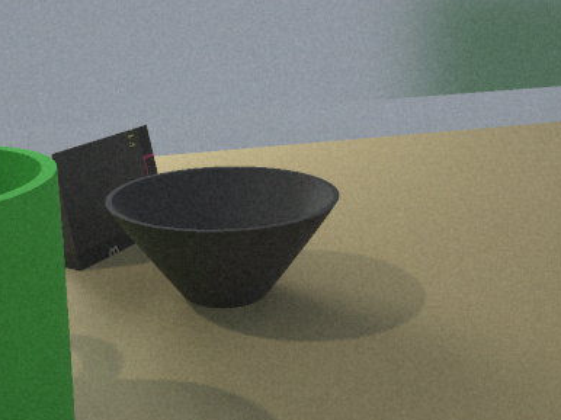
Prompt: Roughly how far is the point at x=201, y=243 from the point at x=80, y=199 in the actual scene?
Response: 3.7 in

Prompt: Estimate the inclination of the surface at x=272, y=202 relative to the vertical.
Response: 35 deg

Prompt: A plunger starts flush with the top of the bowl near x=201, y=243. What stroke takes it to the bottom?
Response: 1.2 in

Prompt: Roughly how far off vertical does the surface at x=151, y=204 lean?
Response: 34 deg

